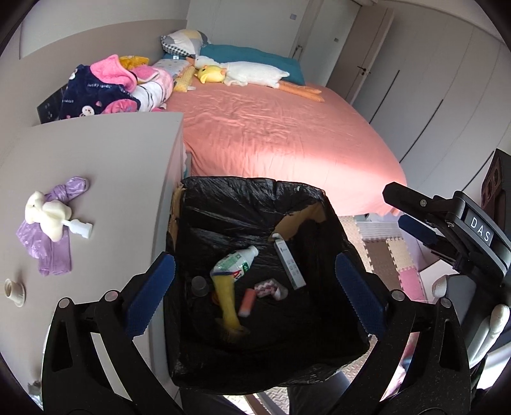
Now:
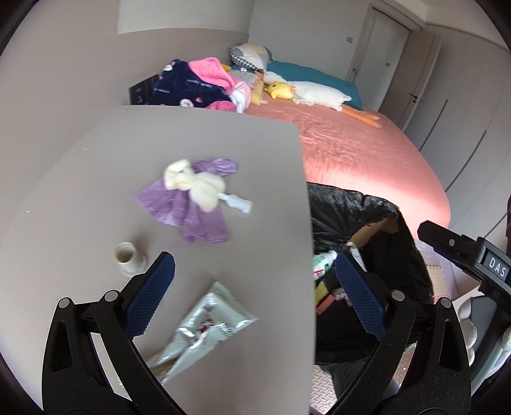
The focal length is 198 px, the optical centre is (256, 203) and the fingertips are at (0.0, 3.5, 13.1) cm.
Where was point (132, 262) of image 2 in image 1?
[13, 295]
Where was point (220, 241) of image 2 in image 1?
[61, 273]
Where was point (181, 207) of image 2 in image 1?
[40, 239]
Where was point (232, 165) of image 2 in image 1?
[81, 184]
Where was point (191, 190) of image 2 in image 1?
[40, 223]
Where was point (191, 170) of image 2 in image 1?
[40, 202]
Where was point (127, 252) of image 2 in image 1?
[9, 287]
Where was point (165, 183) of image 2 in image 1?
[25, 218]
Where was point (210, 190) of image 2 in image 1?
[52, 220]
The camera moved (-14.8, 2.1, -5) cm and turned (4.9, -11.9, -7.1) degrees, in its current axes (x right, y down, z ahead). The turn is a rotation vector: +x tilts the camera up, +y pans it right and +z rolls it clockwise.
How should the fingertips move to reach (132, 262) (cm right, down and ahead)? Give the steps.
In image 1: (13, 295)
Lens distortion: too large to triangulate
Estimated depth ≈ 15.3 cm
Right of the camera ≈ -11.6 cm
Down from the camera ≈ 5.5 cm
From the fingertips = (right, down, depth) - fingertips = (-11.6, 5.5, 15.3) - (0.0, 3.5, 13.1) = (-11.6, 2.0, 2.2) cm
Between the fingers? no
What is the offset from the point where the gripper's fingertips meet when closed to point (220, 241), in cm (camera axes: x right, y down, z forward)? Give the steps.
In image 1: (61, 273)
Lens distortion: too large to triangulate
Estimated depth ≈ 20.8 cm
Right of the camera ≈ -3.9 cm
Down from the camera ≈ 4.1 cm
From the fingertips = (right, down, depth) - fingertips = (-3.9, 4.1, 20.8) - (0.0, 3.5, 13.1) = (-3.9, 0.6, 7.7) cm
Between the fingers? no
